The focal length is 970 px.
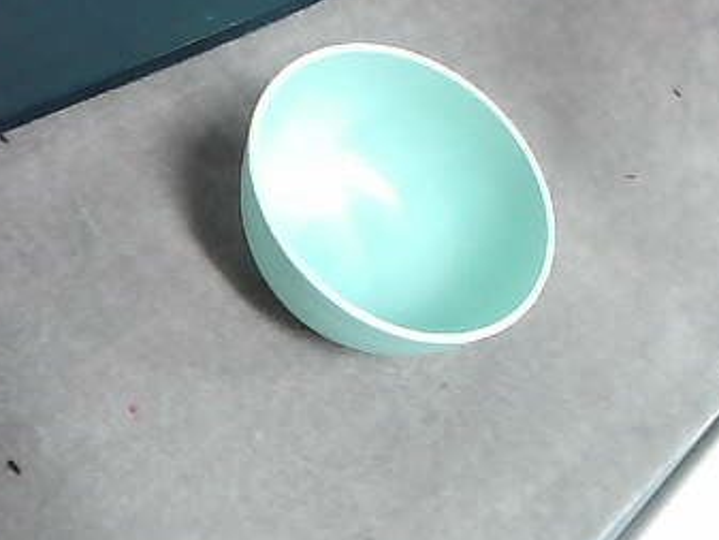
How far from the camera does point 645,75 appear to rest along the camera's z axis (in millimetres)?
527

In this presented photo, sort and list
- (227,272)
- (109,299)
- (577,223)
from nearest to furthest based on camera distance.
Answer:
(109,299) < (227,272) < (577,223)

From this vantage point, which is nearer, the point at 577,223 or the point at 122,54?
the point at 122,54

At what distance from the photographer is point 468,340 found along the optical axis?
34.3 centimetres

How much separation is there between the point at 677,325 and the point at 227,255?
0.708 feet

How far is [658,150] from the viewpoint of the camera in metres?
0.504

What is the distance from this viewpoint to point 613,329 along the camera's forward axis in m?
0.434

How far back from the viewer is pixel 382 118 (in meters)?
0.385

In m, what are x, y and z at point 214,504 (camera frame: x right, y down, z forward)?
(-0.049, 0.079, 0.320)

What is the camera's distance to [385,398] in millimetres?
368

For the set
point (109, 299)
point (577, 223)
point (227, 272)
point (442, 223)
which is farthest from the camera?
point (577, 223)

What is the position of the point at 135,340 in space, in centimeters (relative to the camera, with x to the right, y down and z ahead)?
(-7.9, 2.5, 33.6)

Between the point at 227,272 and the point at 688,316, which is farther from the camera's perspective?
the point at 688,316

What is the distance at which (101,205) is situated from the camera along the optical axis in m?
0.355

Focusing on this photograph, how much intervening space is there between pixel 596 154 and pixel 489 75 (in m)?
0.065

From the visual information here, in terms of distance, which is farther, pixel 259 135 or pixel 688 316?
pixel 688 316

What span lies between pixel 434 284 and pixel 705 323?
148 mm

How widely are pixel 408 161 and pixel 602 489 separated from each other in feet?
0.508

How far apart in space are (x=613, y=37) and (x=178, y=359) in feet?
1.029

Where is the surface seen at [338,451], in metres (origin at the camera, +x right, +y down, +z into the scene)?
(-0.008, 0.066, 0.349)

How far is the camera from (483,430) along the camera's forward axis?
380 mm

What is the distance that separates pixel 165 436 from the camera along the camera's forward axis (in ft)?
1.063

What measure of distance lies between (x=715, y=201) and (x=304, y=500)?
28.5 centimetres
